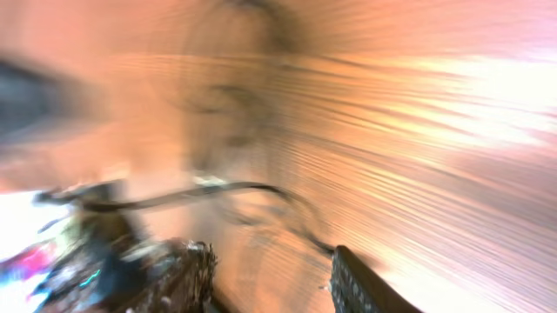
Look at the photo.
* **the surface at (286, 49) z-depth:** 29.2 cm
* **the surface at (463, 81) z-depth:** 17.8 cm
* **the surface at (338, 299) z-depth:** 8.7 cm
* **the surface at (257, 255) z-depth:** 36.8 cm
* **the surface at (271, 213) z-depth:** 33.7 cm
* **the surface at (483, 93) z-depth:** 17.0 cm
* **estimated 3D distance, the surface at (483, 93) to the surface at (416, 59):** 4.9 cm
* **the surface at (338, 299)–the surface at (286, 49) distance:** 25.7 cm
